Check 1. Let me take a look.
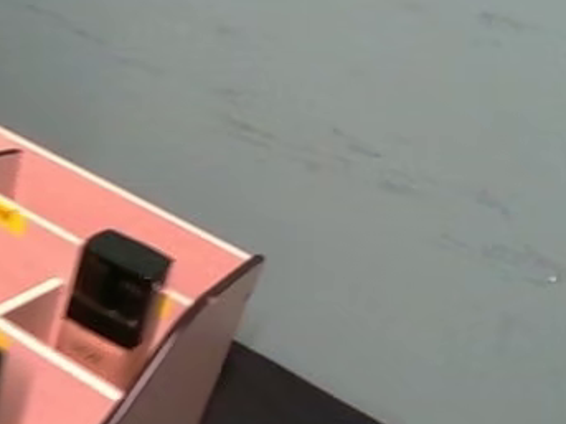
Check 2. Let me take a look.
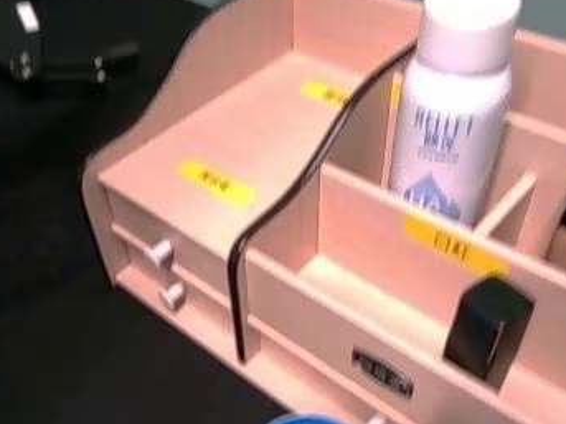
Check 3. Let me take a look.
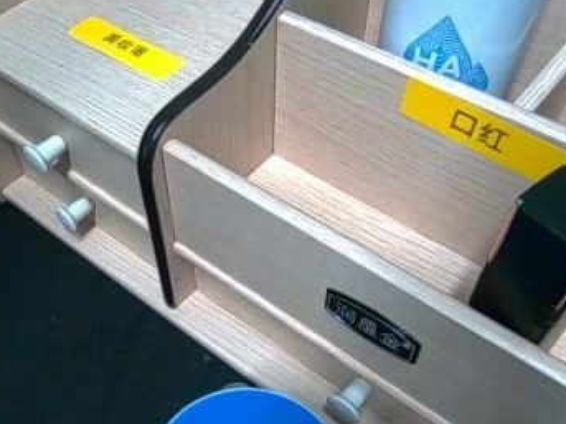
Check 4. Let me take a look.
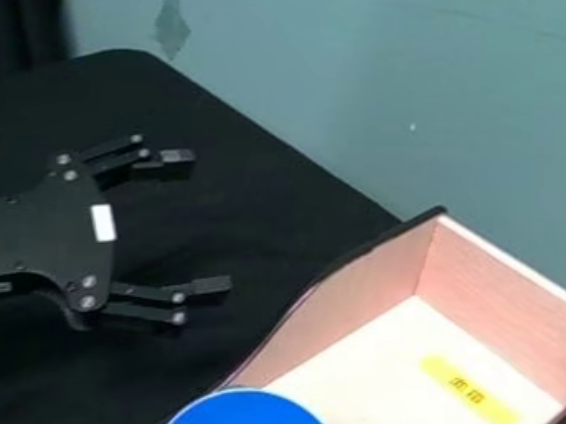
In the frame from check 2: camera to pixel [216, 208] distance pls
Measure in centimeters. Looks like 33.4 cm.
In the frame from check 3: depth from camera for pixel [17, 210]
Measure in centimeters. 29.4 cm or so.
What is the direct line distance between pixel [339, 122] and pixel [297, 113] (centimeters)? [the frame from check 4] About 5.3 cm, straight-line.
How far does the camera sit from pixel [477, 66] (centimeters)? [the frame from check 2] Roughly 26.0 cm.
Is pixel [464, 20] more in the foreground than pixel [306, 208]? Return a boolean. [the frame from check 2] true
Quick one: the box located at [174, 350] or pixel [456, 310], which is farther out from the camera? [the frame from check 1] Looks like pixel [456, 310].
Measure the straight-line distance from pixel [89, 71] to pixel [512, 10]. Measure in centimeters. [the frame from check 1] It comes to 31.8 cm.
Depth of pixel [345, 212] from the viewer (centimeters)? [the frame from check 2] Roughly 32.4 cm.
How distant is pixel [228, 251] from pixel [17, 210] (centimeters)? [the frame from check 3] Looks like 13.7 cm.
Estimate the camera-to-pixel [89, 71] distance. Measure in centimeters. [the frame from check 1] Approximately 53.2 cm.
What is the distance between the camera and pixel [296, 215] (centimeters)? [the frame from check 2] About 32.2 cm.
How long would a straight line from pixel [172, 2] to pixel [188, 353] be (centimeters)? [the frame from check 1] Looks like 30.1 cm.
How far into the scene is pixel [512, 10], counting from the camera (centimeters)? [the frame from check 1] About 41.9 cm.
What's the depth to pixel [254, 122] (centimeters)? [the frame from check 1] Maybe 49.3 cm.
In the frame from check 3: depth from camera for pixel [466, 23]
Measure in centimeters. It's roughly 18.9 cm from the lens.
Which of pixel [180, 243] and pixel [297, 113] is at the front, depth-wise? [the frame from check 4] Pixel [180, 243] is in front.
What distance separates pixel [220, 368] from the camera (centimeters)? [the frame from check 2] Somewhere near 35.6 cm.
